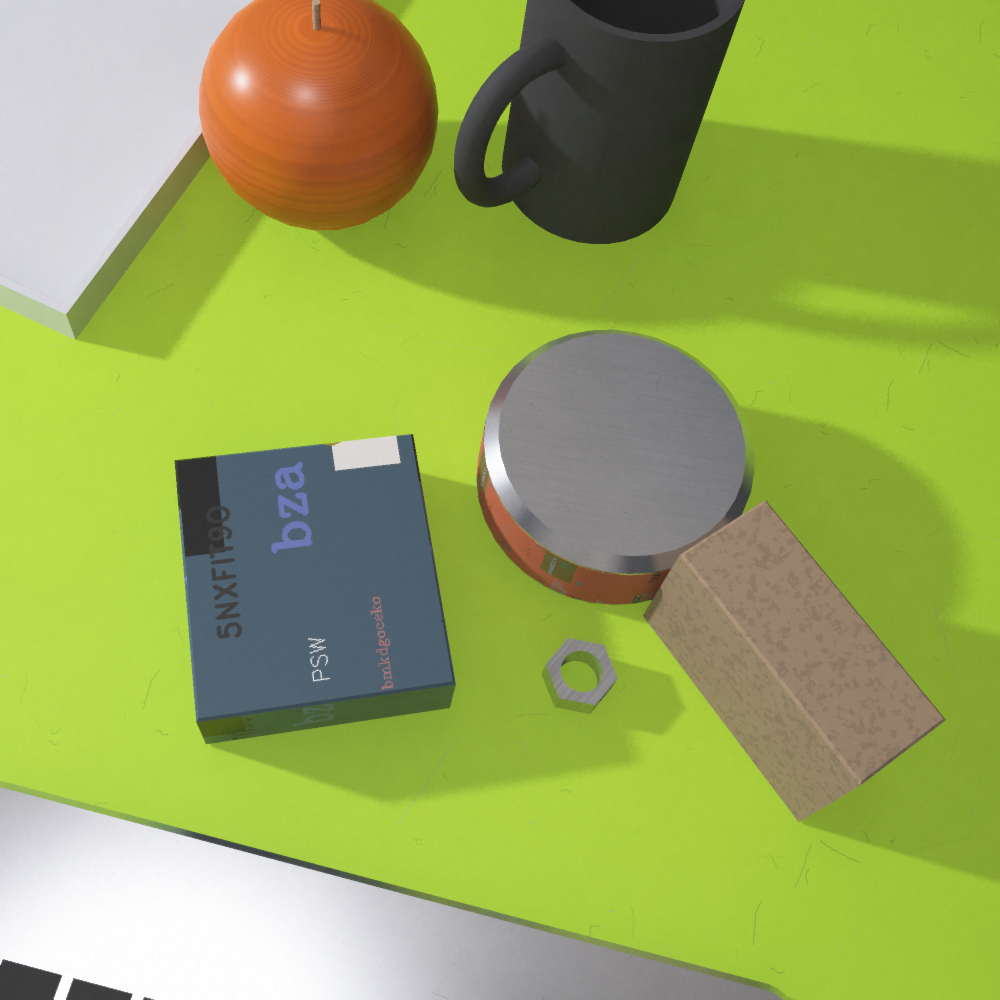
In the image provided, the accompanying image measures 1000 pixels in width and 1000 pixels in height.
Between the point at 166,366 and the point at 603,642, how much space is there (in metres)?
0.171

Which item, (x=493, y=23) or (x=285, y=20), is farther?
(x=493, y=23)

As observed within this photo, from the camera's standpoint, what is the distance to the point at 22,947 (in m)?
0.328

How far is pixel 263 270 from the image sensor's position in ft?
1.440

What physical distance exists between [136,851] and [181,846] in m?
0.012

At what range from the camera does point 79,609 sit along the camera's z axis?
1.249 ft

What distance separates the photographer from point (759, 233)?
468mm

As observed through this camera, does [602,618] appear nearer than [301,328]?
Yes

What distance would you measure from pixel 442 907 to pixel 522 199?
24.9cm

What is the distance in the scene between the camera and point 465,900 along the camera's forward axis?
1.170 ft

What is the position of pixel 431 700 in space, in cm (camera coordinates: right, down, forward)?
(-2.0, 5.9, 36.7)

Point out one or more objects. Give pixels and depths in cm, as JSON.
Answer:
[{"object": "can", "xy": [610, 463], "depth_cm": 38.1}, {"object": "mug", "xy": [597, 113], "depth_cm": 39.9}]

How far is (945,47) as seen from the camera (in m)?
0.519

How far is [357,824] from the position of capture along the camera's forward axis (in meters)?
0.362

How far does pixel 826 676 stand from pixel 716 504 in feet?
0.212

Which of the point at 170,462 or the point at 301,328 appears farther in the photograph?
the point at 301,328

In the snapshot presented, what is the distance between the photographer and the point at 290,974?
332 mm

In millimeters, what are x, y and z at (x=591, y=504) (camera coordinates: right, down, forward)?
(27, 1, 374)
